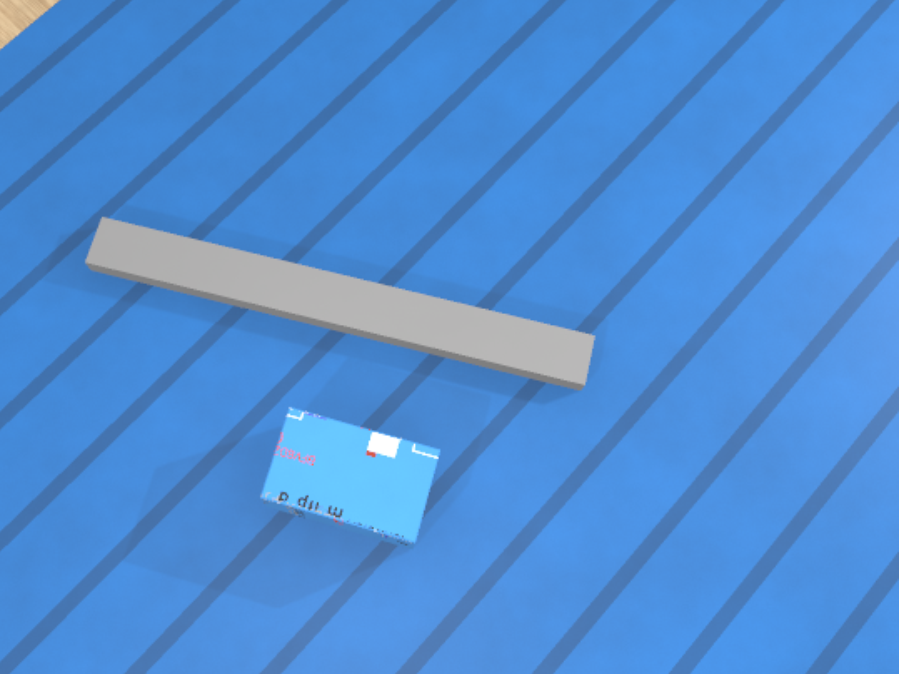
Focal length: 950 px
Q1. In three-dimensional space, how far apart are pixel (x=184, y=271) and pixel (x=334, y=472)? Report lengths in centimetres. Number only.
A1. 15

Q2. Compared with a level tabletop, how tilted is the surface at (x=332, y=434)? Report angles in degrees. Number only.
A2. 0

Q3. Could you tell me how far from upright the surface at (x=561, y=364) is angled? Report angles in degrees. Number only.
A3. 90

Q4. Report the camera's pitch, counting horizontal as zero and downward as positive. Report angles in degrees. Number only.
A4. 72

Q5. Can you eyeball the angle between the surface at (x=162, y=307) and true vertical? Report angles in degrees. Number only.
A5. 90

